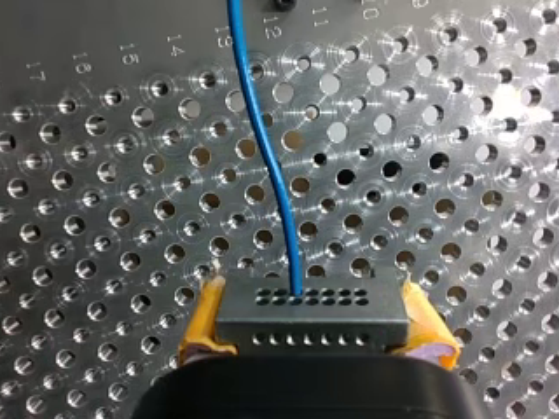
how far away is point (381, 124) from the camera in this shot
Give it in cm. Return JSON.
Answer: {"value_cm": 22.1}
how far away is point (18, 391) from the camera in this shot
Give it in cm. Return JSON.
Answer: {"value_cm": 25.0}
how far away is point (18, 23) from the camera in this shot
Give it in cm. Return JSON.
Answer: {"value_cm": 22.2}
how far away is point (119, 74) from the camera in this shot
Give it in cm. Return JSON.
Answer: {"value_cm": 22.3}
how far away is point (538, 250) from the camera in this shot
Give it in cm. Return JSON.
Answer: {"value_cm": 22.5}
